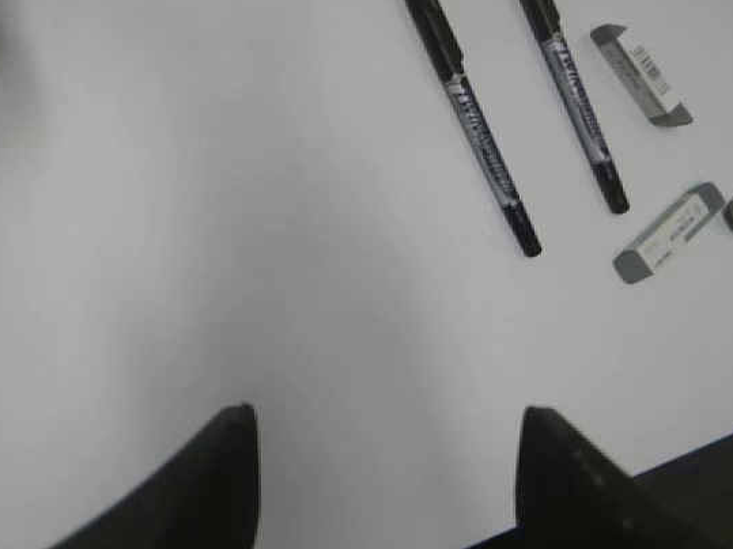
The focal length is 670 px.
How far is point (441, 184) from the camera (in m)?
0.308
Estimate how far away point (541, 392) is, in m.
0.323
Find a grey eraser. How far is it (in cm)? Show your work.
Pixel: (652, 249)
Edge pixels: (622, 278), (717, 188)
Span in pixels = √((717 − 622)² + (278 − 188)²) = 131 px
True span ≈ 6.8 cm
Distance = focal length × true span ÷ span in pixels = 670 × 6.8 ÷ 131 = 34.8 cm
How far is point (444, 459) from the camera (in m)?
0.309
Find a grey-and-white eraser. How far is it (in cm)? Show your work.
Pixel: (627, 56)
Edge pixels: (606, 25), (675, 125)
Span in pixels = √((675 − 606)² + (125 − 25)²) = 121 px
True span ≈ 6.1 cm
Distance = focal length × true span ÷ span in pixels = 670 × 6.1 ÷ 121 = 33.8 cm
